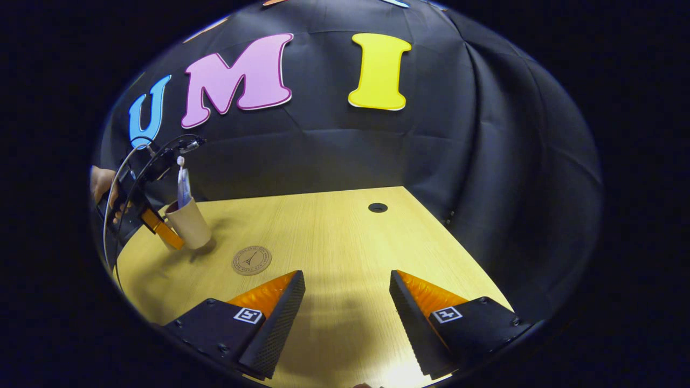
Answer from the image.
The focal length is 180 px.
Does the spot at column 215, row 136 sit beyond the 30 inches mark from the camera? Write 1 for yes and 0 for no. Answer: 0
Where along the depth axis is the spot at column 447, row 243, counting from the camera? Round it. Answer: Around 13 inches.
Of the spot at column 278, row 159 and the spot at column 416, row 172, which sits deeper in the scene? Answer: The spot at column 416, row 172 sits farther back.
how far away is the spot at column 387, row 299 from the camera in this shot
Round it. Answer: 9 inches from the camera.
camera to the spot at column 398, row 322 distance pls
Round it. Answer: I'd say 7 inches.
